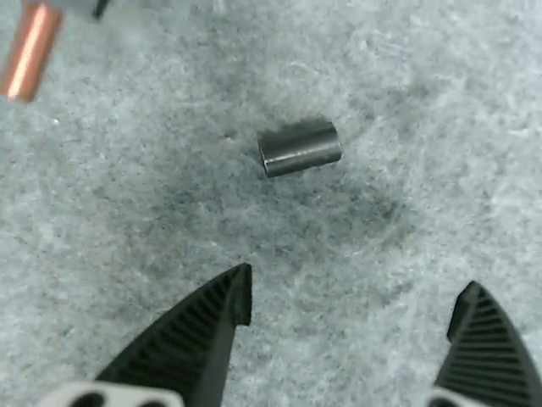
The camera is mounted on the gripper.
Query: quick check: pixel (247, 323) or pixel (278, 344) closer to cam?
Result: pixel (247, 323)
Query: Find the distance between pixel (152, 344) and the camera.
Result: approx. 8.9 cm
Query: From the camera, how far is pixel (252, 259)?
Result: approx. 16.3 cm
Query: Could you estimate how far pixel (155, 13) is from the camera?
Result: approx. 18.8 cm
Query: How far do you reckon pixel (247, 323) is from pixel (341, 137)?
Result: approx. 9.5 cm
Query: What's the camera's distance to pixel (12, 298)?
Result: approx. 16.1 cm
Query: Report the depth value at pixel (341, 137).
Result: approx. 17.5 cm
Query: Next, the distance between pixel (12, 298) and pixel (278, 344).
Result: approx. 11.3 cm
